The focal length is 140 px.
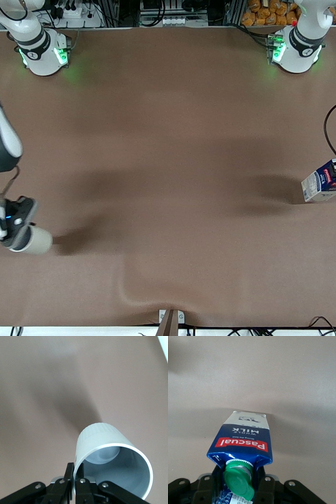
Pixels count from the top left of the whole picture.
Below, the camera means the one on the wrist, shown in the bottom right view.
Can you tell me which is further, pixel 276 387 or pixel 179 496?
pixel 276 387

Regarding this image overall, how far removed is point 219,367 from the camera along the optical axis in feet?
1.161

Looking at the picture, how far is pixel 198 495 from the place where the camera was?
3.42 inches

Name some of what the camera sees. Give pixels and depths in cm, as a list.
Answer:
- green cap (237, 482): 12.5 cm

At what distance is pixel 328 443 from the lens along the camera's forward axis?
39.5 centimetres

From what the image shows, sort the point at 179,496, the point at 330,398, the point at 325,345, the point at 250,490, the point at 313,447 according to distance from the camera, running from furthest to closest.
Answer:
the point at 313,447
the point at 330,398
the point at 325,345
the point at 250,490
the point at 179,496

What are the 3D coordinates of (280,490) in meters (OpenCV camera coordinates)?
(0.023, 0.057, 0.108)

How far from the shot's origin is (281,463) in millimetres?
411

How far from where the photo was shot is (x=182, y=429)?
392 millimetres

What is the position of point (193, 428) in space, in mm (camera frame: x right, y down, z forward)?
(-172, 25, 391)

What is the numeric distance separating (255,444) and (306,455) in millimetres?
305

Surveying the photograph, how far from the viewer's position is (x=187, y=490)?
10.4 cm

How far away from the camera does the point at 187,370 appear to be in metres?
0.356

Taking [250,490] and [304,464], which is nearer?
[250,490]

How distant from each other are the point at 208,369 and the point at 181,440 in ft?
0.730

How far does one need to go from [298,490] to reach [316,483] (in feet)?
1.290

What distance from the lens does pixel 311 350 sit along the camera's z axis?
0.343m

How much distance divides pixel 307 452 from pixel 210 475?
0.349 meters
